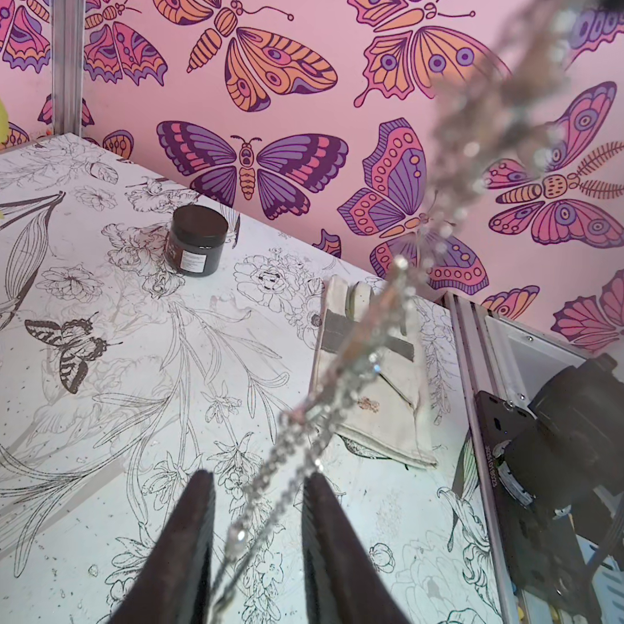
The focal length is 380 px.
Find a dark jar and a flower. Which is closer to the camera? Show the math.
Dark jar: at (197, 232), depth ≈ 46.2 cm
Flower: at (68, 282), depth ≈ 41.9 cm
Depths: 41.9 < 46.2
Closer: flower
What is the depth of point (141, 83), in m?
0.65
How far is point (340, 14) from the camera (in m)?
0.51
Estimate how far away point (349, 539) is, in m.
0.07
